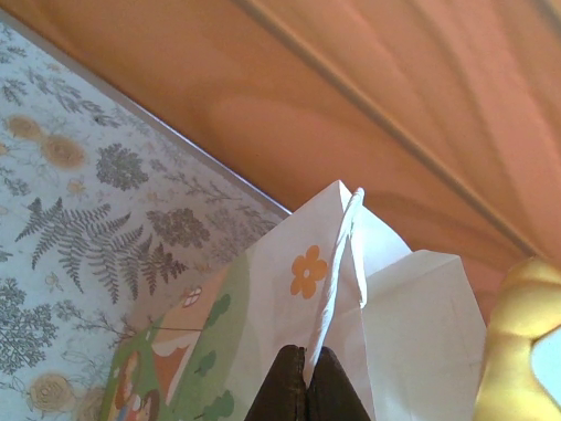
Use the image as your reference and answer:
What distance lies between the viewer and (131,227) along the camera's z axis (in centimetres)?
44.1

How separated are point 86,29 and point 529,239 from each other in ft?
2.159

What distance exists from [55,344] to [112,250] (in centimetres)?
10.1

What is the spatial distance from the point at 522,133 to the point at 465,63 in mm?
122

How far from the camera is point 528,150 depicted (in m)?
0.530

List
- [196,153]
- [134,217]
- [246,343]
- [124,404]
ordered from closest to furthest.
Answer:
[246,343] < [124,404] < [134,217] < [196,153]

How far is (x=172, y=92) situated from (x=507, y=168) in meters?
0.443

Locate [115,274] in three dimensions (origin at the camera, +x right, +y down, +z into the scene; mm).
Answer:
(-153, 60, 403)

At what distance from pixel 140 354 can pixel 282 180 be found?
36.1 centimetres

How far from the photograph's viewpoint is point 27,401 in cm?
31.0

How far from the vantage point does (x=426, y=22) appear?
0.452m

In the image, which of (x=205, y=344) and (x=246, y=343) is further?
(x=205, y=344)

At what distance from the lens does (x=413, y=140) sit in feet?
1.793

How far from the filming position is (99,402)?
338 mm

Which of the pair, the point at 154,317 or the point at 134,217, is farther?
the point at 134,217

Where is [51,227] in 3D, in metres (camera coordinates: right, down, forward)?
(-0.204, 0.015, 0.389)

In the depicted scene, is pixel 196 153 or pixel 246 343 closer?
pixel 246 343

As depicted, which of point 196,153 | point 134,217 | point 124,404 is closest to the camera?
point 124,404

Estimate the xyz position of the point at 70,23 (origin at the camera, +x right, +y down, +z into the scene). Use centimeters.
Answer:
(-24.6, -21.8, 51.3)

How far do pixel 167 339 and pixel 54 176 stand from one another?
0.762 ft

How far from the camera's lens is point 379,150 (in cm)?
56.4

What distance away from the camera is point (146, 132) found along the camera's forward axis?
525 millimetres

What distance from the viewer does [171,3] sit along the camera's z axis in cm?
48.1
